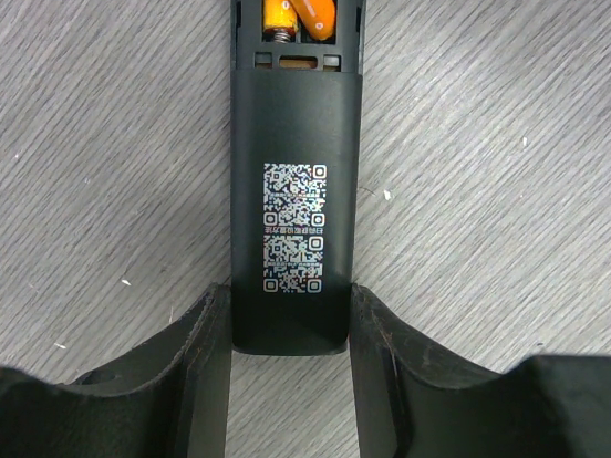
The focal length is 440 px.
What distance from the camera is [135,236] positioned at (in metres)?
0.147

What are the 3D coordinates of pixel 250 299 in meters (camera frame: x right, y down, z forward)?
(-0.017, 0.022, 0.136)

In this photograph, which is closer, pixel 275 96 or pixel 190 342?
pixel 190 342

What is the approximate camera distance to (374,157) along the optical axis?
146 millimetres

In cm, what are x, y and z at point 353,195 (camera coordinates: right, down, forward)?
(1.5, -1.1, 13.7)

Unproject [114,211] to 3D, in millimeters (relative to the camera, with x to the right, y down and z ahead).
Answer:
(-64, -6, 145)

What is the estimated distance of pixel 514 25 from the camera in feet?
0.460

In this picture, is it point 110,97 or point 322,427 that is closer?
point 110,97

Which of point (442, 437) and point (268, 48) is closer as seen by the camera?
point (442, 437)

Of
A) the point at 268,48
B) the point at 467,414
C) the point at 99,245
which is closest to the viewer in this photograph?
the point at 467,414

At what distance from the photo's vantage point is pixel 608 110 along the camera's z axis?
0.480 feet

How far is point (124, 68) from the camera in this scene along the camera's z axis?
13.7 centimetres

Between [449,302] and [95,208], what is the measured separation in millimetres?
128

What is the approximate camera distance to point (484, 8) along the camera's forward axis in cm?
13.9

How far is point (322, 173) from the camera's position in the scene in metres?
0.132

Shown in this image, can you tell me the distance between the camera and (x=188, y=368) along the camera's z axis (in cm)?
7.7

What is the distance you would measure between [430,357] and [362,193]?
7.5 cm

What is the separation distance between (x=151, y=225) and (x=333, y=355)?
3.13 inches

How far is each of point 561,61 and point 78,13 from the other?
0.154 meters

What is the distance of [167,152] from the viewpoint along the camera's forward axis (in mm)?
142

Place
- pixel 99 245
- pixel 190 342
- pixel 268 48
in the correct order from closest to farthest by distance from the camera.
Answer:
pixel 190 342 < pixel 268 48 < pixel 99 245

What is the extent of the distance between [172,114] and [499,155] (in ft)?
0.359

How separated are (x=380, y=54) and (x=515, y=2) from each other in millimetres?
46
